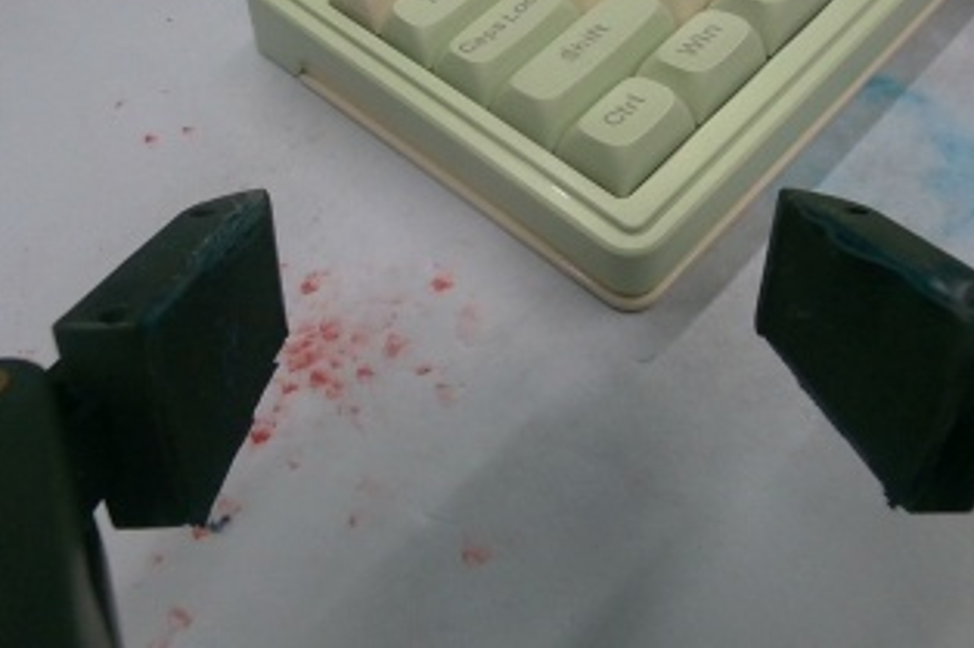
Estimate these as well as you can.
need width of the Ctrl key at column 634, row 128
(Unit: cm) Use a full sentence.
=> The span of the Ctrl key at column 634, row 128 from edge to edge is 2.3cm.
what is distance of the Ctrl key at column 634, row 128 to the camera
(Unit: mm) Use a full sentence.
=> The range from the camera to the Ctrl key at column 634, row 128 is 127mm.
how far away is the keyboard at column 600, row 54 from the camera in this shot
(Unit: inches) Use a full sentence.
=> The keyboard at column 600, row 54 appears at a camera distance of 5.4in.
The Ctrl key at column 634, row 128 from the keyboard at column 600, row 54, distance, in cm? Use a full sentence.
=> The straight-line distance between the Ctrl key at column 634, row 128 and the keyboard at column 600, row 54 is 2.1cm.
